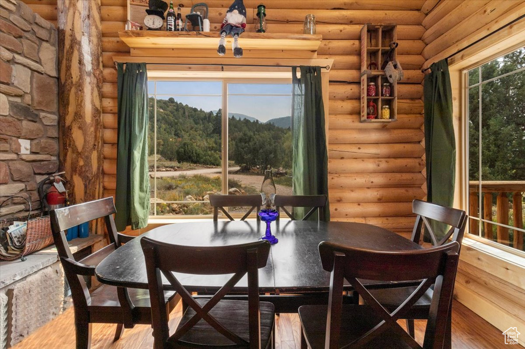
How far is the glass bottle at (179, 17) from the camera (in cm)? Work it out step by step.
Endpoints: (179, 6), (179, 31)
Real span ≈ 24.9 cm
Apparent span = 31 - 6 = 25 px
Focal length ≈ 270 px
Depth = focal length * real span / apparent span = 270 * 24.9 / 25 = 268.9 cm
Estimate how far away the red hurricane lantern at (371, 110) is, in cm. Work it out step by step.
Endpoints: (371, 100), (371, 119)
Real span ≈ 20.4 cm
Apparent span = 119 - 100 = 19 px
Depth = focal length * real span / apparent span = 270 * 20.4 / 19 = 289.9 cm
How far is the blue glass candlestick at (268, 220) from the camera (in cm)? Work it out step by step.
Endpoints: (271, 208), (270, 244)
Real span ≈ 20.8 cm
Apparent span = sqrt((271 - 270)^2 + (244 - 208)^2) = 36 px
Depth = focal length * real span / apparent span = 270 * 20.8 / 36 = 156.0 cm
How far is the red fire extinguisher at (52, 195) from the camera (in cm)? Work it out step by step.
Endpoints: (48, 175), (48, 213)
Real span ≈ 34.9 cm
Apparent span = 213 - 175 = 38 px
Depth = focal length * real span / apparent span = 270 * 34.9 / 38 = 248.0 cm
